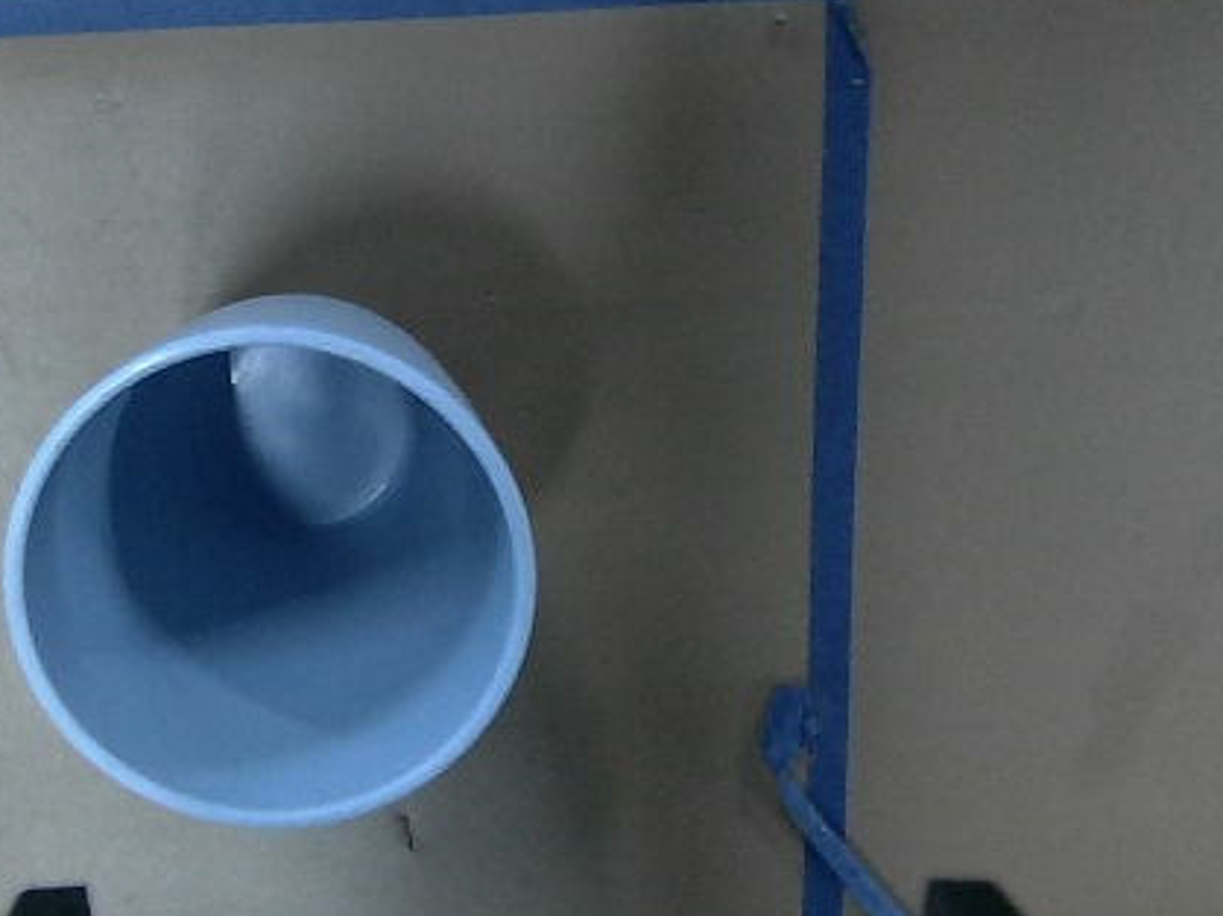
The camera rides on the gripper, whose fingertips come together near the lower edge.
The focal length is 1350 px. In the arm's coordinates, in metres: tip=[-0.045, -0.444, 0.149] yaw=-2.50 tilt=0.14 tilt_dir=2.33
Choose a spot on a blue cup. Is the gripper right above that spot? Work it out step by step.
Blue cup: pixel (267, 598)
Where the gripper would land: (483, 708)
Gap right in the picture ~ -0.040 m
Gap up in the picture ~ -0.009 m, ignoring height (the point only appears above the landing spot because of the viewpoint)
Picture right, in the arm's axes = (cos(yaw), sin(yaw)) = (cos(-2.50), sin(-2.50)) = (-0.801, -0.598)
Picture up, in the arm's axes = (-sin(yaw), cos(yaw)) = (0.598, -0.801)
Move = gap right * picture right + gap up * picture up = -0.040 * (-0.801, -0.598) + (-0.009) * (0.598, -0.801) = (0.027, 0.031) m
New position = tip + move = (-0.045, -0.444) + (0.027, 0.031) = (-0.018, -0.413) m
Length of the move = sqrt(0.027**2 + 0.031**2) = 0.041 m
Lined up (within 0.02 m)? 0.041 >= 0.02, so no
